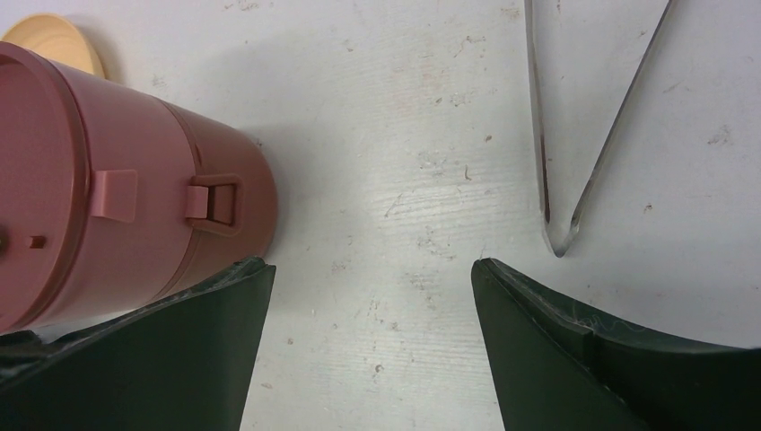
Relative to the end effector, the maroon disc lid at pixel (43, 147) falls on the left.
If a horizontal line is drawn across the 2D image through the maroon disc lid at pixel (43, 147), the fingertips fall below it.
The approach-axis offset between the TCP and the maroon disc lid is 0.062 metres.
